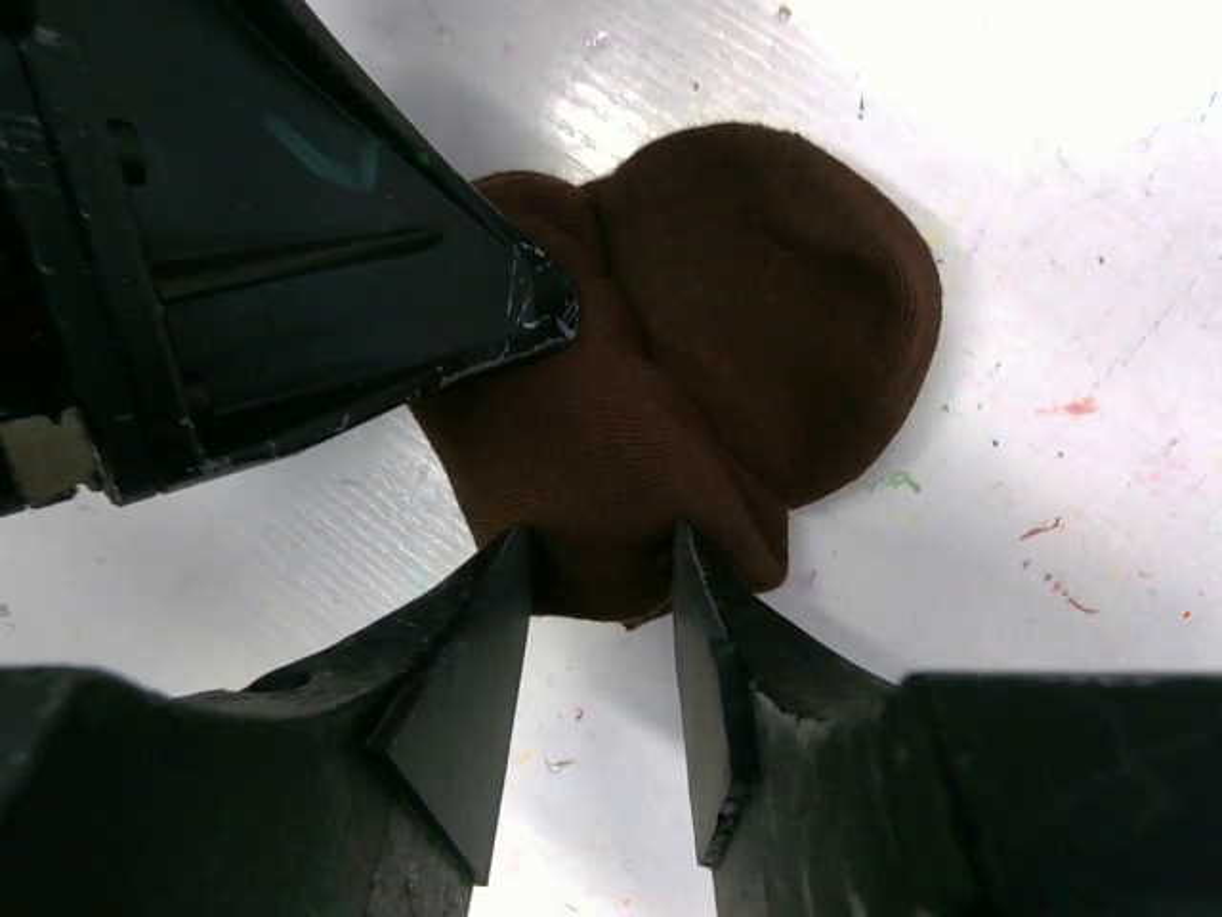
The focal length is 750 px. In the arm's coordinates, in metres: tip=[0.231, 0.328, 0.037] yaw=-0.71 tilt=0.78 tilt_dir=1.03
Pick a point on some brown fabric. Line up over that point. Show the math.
Brown fabric: pixel (745, 363)
Where the gripper would land: (599, 547)
Error right in the picture ~ 0.028 m
Error up in the picture ~ 0.036 m
Picture right, in the arm's axes = (cos(yaw), sin(yaw)) = (cos(-0.71), sin(-0.71)) = (0.758, -0.652)
Picture up, in the arm's axes = (-sin(yaw), cos(yaw)) = (0.652, 0.758)
Move = error right * picture right + error up * picture up = 0.028 * (0.758, -0.652) + 0.036 * (0.652, 0.758) = (0.045, 0.009) m
Target = tip + move = (0.231, 0.328) + (0.045, 0.009) = (0.276, 0.337) m
Distance to move = sqrt(0.045**2 + 0.009**2) = 0.046 m
Lined up already (within 0.02 m)? 0.046 >= 0.02, so no
